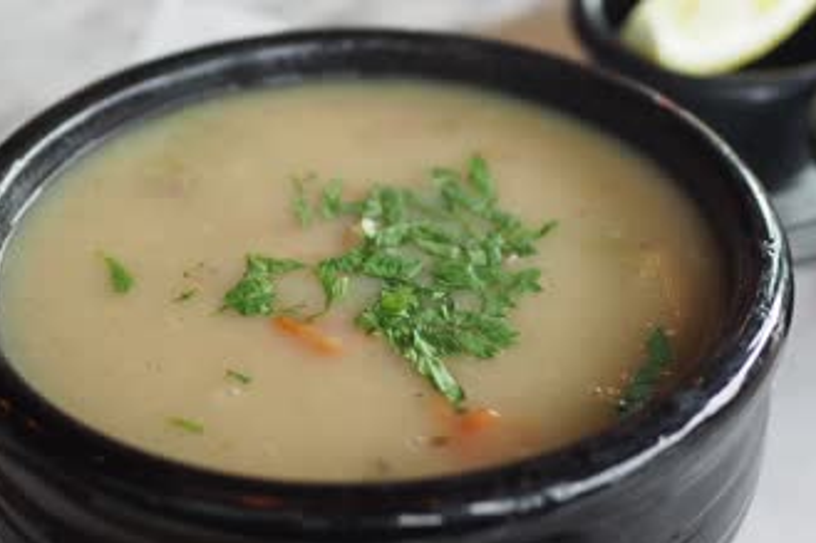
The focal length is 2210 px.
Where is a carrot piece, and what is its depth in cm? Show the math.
Pixel: (308, 335)
Edge pixels: (274, 318), (341, 353)
Size in the image = √((341 - 274)² + (353 - 318)²) = 76 px
Actual size ≈ 1.4 cm
Depth = focal length · actual size / size in the image = 2210 · 1.4 / 76 = 40.7 cm
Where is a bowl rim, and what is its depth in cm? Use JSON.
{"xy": [331, 499], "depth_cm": 34.4}
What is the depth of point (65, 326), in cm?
40.3
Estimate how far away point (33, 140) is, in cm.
42.6
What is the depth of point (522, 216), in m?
0.44
